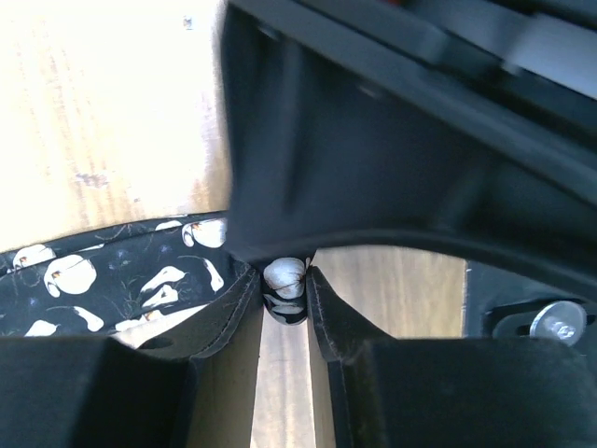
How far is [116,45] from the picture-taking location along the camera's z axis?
0.134m

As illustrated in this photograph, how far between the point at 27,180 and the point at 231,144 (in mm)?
98

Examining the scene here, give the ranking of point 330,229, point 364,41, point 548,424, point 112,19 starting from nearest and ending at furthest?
point 548,424, point 364,41, point 330,229, point 112,19

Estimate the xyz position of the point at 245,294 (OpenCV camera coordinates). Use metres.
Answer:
(-0.017, 0.020, 0.109)

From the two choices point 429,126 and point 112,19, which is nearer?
point 429,126

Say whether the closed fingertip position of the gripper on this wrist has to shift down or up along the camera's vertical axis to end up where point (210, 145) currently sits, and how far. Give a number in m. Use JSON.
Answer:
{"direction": "up", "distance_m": 0.052}

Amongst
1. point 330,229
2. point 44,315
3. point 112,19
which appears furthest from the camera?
point 44,315

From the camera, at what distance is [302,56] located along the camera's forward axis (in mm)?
67

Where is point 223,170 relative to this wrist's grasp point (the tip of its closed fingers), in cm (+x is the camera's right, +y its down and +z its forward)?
(-2.6, -4.3, 0.2)

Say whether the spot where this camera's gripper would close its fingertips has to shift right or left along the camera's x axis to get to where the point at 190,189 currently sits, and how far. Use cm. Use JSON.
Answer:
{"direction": "left", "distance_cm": 3.9}

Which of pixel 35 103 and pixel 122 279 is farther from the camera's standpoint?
pixel 122 279

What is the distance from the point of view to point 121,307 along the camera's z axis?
0.527ft

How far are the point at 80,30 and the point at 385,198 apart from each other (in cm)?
13.2

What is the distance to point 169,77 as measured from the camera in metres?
0.139

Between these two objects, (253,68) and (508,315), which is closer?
(253,68)

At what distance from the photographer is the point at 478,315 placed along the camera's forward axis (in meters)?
0.189

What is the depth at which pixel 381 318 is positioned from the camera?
18.1cm

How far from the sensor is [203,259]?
6.27 inches

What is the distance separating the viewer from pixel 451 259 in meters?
0.178

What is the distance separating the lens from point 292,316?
135 mm

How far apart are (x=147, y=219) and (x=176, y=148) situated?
3.2cm

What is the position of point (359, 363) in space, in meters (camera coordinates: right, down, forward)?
(0.005, 0.013, 0.034)

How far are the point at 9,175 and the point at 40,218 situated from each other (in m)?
0.020

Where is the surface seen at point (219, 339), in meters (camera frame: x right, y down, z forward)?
(-0.017, 0.023, 0.077)

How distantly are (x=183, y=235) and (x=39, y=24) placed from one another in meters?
0.091

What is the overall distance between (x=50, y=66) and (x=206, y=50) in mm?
57

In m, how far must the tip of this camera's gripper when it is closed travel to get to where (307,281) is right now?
0.024
